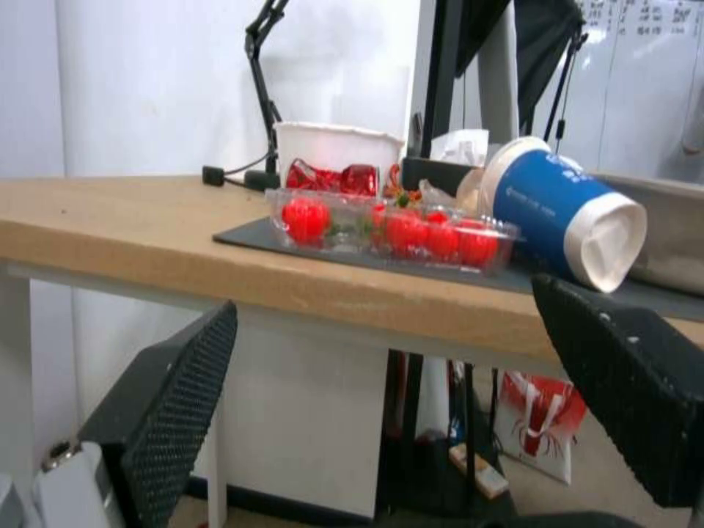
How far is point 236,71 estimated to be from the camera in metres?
0.846

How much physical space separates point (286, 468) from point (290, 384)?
0.637 ft

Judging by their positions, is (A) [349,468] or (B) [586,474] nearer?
(A) [349,468]

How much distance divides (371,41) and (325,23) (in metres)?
0.107

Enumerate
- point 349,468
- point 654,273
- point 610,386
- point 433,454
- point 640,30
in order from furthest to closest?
point 640,30 > point 433,454 > point 349,468 > point 654,273 > point 610,386

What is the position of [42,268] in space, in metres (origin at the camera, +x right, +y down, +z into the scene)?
(-0.229, -0.003, 0.259)

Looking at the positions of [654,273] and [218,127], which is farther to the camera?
[218,127]

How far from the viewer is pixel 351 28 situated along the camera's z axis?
79.6 cm

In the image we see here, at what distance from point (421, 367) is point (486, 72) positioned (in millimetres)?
910

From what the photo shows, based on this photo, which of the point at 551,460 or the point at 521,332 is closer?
the point at 521,332

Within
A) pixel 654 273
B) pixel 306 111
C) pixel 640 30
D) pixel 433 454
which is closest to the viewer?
pixel 654 273

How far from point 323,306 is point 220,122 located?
77.3cm

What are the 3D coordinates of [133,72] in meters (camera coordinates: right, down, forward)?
(-0.548, -0.374, 0.876)

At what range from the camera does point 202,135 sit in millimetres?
881

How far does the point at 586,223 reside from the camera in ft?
0.807

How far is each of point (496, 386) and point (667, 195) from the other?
1.311 meters

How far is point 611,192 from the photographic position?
0.832 feet

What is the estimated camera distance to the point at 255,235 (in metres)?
0.292

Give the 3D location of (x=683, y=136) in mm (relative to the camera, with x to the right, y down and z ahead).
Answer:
(2068, -644, 2220)

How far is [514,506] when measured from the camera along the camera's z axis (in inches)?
41.77

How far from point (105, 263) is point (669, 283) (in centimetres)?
43.6

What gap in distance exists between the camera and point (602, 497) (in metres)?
1.250

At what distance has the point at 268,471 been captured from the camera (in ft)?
3.301
